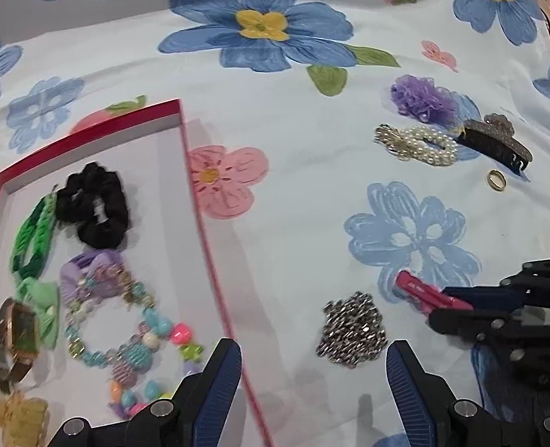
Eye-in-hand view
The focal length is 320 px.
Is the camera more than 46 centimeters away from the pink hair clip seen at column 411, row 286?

No

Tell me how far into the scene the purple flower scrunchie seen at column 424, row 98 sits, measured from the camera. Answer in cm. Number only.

31.9

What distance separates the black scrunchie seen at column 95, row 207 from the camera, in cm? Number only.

20.7

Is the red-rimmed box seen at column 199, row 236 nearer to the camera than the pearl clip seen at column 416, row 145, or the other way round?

red-rimmed box

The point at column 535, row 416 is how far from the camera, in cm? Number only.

12.3

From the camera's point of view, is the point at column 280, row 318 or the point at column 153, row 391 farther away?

point at column 280, row 318

